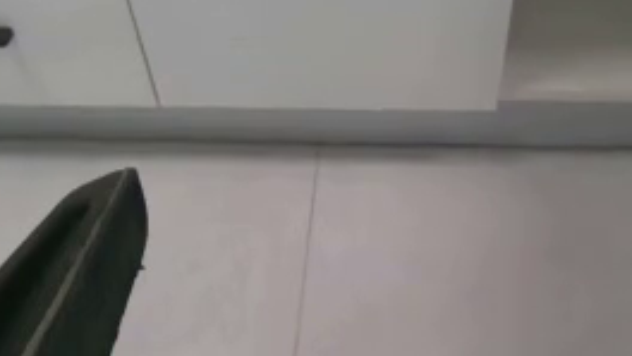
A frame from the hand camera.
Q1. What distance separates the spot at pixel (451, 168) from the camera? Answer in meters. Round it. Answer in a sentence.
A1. I'd say 0.96 m.

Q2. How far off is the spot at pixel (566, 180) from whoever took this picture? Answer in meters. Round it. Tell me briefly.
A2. 0.94 m, roughly.

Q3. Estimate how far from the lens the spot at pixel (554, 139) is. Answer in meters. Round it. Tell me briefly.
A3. Maybe 0.97 m.

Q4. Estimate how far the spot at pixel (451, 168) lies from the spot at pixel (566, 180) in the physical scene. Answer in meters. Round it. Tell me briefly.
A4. About 0.14 m, straight-line.

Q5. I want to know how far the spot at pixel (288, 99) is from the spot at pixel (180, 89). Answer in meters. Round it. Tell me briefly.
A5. Approximately 0.12 m.

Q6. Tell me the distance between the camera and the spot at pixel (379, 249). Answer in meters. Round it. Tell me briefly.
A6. Looks like 0.89 m.

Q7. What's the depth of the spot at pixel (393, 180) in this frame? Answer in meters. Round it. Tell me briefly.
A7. Roughly 0.96 m from the viewpoint.

